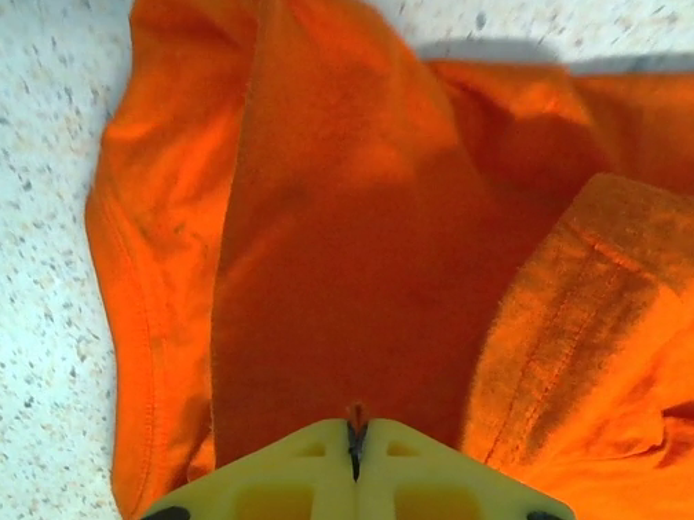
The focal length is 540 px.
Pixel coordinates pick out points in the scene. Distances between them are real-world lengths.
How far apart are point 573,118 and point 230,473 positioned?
18.1cm

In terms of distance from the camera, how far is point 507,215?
21.5cm

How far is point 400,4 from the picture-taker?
0.194 metres

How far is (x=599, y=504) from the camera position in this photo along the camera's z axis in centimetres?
24.9

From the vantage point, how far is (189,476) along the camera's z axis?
23.7cm

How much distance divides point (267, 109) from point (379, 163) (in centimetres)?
4.5

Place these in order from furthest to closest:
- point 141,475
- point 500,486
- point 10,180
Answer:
point 141,475 > point 10,180 > point 500,486

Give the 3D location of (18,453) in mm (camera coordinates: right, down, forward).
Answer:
(-151, 89, 246)

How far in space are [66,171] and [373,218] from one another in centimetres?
12.2

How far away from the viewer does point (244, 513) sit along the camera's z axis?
0.231ft

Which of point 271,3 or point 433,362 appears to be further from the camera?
point 433,362

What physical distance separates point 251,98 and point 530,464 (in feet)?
0.527

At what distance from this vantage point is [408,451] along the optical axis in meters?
0.080

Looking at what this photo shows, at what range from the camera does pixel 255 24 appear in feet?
0.604

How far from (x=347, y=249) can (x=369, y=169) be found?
0.031 metres

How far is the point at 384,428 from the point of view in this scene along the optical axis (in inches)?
3.37

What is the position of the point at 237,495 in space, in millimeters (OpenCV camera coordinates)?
(-14, 30, 69)

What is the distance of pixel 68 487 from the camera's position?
0.251m

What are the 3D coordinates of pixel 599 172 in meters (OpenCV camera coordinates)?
(0.098, -0.034, 0.206)

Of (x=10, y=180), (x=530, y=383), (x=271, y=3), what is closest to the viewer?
(x=271, y=3)

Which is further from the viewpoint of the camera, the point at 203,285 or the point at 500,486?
the point at 203,285

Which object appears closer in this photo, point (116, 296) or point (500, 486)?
point (500, 486)
